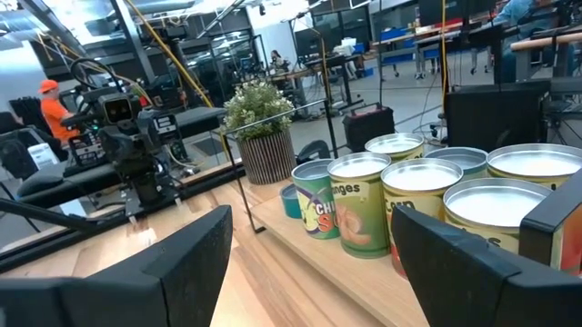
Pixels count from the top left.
Operator: Work out how far the surface at (177, 235) is from the camera's viewpoint. Tell me briefly.
Robot: Approximately 79 mm.
Operator: Find the depth of the surface at (332, 238). Tell me briefly.
Robot: Roughly 368 mm from the viewpoint.
Operator: farther from camera: the surface at (450, 302) than the surface at (361, 90)?
Robot: No.
Operator: how far away is the surface at (201, 45) from the camera in this shot
Tell me briefly.
Robot: 4455 mm from the camera.
Operator: Okay, the surface at (149, 130) versus the surface at (433, 89): which one's closer to the camera? Answer in a sentence.
Robot: The surface at (149, 130) is closest.
